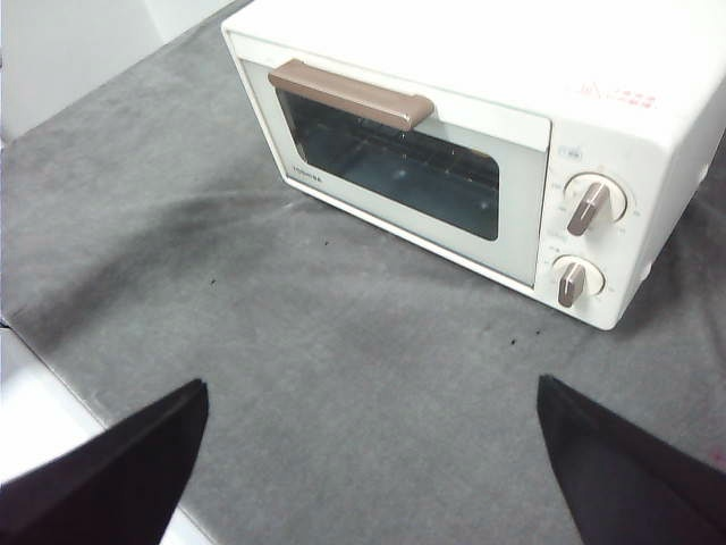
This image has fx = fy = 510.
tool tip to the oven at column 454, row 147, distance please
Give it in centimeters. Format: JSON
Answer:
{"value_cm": 27.1}
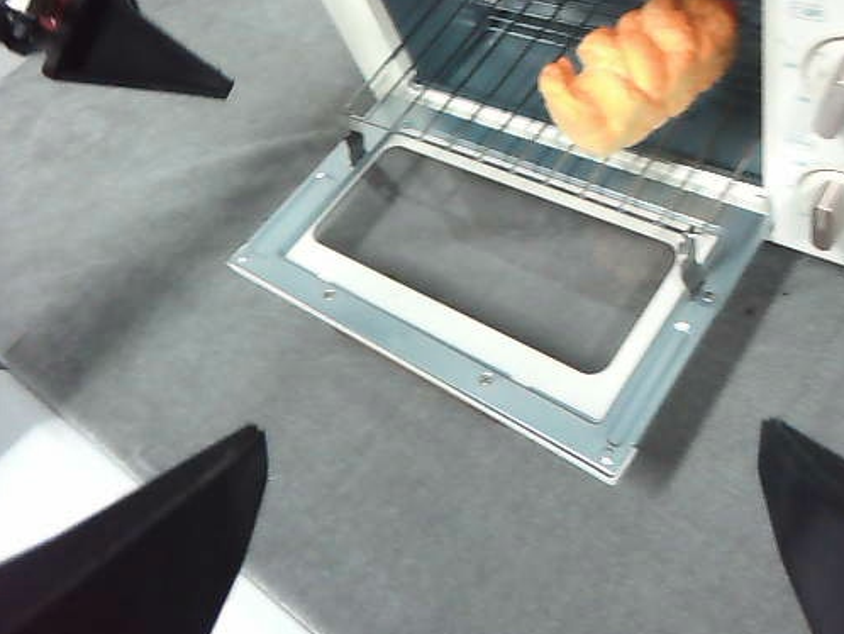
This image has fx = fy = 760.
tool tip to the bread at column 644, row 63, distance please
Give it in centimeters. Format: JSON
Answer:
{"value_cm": 28.8}
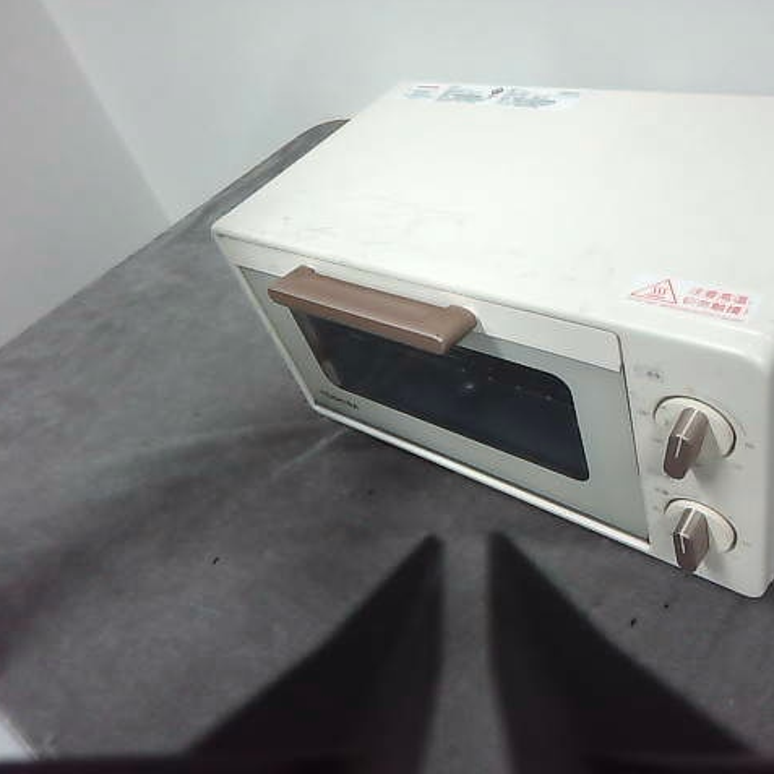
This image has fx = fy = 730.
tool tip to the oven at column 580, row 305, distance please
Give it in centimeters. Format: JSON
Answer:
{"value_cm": 21.8}
